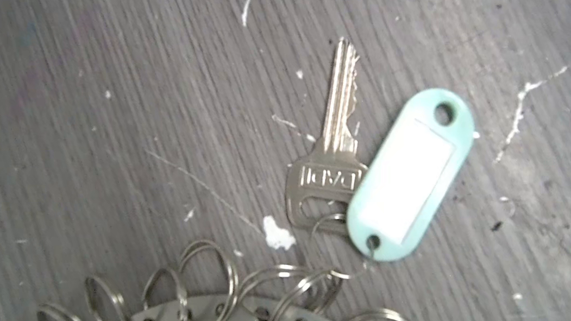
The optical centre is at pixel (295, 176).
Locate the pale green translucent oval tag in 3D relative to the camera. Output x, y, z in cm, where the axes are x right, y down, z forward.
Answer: (3.3, -0.6, 10.2)
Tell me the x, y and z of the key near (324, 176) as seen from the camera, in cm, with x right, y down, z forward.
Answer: (0.4, 0.3, 10.7)
